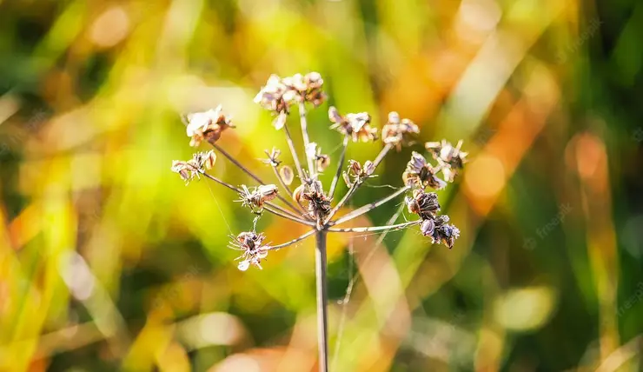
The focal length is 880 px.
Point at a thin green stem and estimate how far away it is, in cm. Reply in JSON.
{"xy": [367, 207], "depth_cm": 22.6}
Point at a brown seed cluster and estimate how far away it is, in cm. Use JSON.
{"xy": [321, 161], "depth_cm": 23.9}
